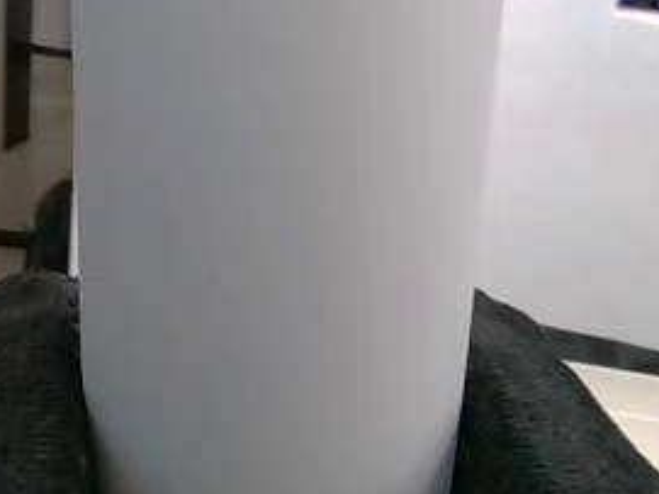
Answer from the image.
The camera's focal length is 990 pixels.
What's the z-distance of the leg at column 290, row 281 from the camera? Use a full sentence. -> The distance between the lens and the leg at column 290, row 281 is 6.3 centimeters.
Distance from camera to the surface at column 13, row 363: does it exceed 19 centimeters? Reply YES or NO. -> NO
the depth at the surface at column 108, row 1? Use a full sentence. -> The surface at column 108, row 1 appears at a camera distance of 6.4 centimeters.
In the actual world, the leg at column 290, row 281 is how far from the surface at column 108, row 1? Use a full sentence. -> The real-world distance between the leg at column 290, row 281 and the surface at column 108, row 1 is approximately 2.2 centimeters.
